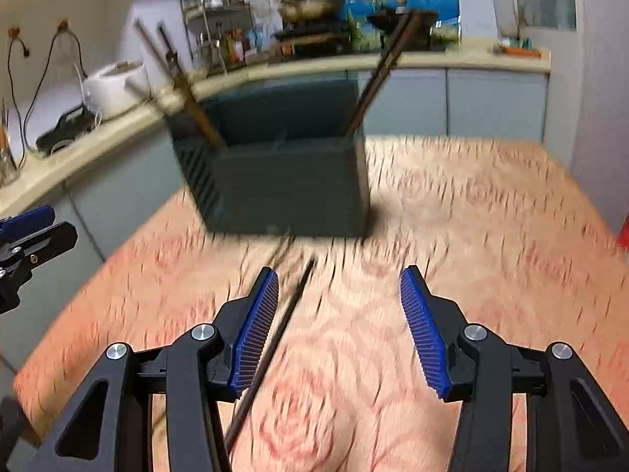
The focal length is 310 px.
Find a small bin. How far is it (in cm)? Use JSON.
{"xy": [288, 173], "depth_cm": 29.1}
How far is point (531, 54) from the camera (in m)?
0.859
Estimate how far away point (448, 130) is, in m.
1.059
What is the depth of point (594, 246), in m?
0.248
